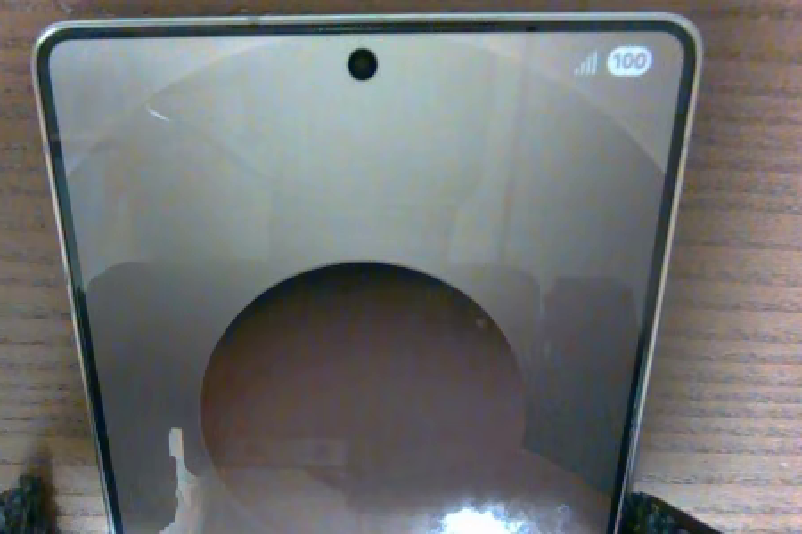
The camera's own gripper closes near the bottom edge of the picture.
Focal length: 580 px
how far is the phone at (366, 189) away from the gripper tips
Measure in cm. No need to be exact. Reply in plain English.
The phone at (366, 189) is located 6 cm from the end effector's fingertips.
